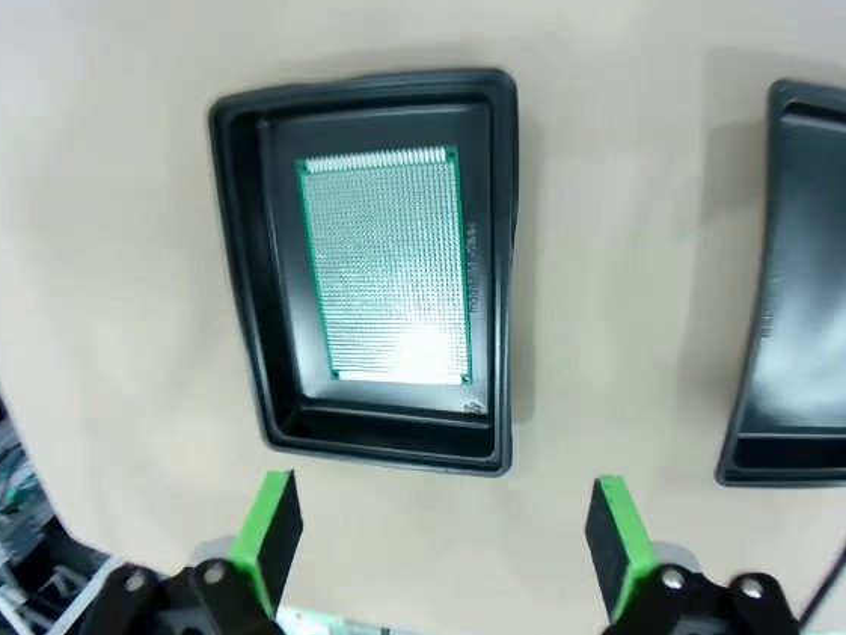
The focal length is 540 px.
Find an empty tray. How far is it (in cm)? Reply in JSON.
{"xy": [836, 282], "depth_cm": 21.1}
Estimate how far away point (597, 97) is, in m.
0.21
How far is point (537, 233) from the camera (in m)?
0.24
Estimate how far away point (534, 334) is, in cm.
26.3
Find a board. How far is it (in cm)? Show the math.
Location: (388, 269)
Opposite edges: (376, 152), (397, 382)
Size in the image = √((397 − 376)² + (382 − 152)²) = 231 px
Real size ≈ 12.1 cm
Depth = focal length × real size ÷ size in the image = 540 × 12.1 ÷ 231 = 28.3 cm
